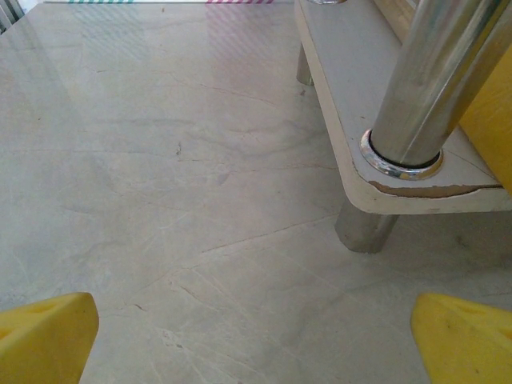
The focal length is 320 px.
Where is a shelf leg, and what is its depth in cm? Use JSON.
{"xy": [363, 232], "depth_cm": 15.2}
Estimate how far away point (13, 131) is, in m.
0.231
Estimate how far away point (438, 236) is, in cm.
17.2
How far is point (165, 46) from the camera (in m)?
0.311
